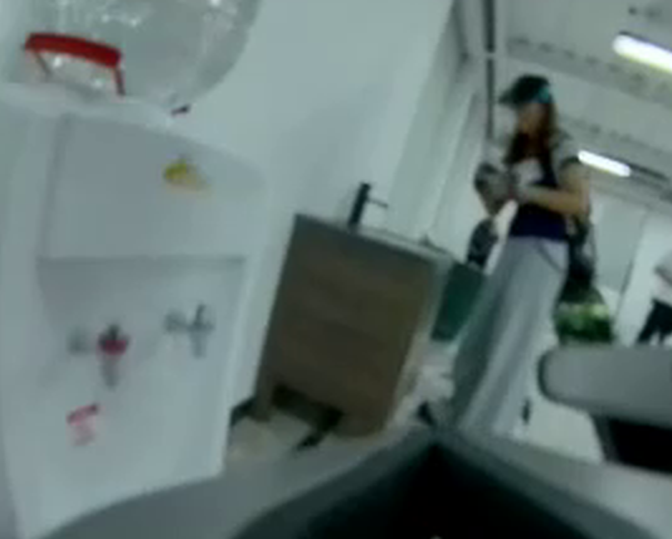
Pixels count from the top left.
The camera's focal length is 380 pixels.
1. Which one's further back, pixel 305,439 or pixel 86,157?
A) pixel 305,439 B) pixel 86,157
A
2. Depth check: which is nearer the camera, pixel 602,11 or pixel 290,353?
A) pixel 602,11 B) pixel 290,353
B
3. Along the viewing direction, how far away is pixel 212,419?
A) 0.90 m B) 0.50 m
B
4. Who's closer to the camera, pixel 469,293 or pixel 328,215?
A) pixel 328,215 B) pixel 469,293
A
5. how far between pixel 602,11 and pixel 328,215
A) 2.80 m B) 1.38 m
A
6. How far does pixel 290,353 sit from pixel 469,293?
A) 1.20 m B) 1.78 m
B
